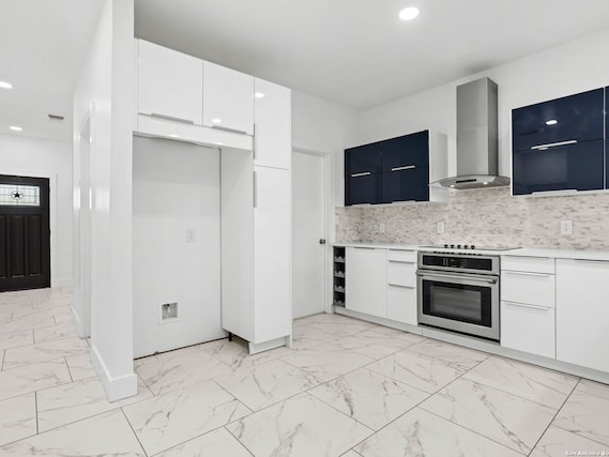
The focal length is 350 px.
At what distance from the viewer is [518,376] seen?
2568 mm

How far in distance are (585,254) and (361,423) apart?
201 centimetres

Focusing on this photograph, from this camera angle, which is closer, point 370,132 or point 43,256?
point 370,132

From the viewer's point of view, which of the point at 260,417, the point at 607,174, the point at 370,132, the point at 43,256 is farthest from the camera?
the point at 43,256

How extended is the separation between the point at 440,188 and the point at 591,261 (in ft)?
5.25

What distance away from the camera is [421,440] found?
1.82m

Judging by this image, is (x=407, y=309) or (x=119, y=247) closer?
(x=119, y=247)

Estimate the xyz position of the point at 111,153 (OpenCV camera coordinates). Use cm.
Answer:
(-120, -47, 224)

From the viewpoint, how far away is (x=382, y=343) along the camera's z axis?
3.36 metres

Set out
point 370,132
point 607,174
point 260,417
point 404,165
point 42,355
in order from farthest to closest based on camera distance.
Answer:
point 370,132
point 404,165
point 42,355
point 607,174
point 260,417

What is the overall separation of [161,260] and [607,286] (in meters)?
3.41

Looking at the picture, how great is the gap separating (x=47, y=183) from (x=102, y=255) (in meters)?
5.20

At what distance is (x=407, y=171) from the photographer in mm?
3863

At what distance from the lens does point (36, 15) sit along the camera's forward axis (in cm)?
267

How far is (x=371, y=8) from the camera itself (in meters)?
2.58

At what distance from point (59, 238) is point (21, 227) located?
555mm

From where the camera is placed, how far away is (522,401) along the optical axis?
2191 millimetres

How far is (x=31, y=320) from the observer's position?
428 cm

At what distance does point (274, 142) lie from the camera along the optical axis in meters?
3.13

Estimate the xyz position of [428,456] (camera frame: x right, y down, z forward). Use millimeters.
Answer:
(597, 1095, 1686)

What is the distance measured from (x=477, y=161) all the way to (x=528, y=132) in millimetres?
473

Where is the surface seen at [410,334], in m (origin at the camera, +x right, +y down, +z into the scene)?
(1.09, 1.09, 3.61)

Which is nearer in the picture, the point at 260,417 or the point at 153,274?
the point at 260,417
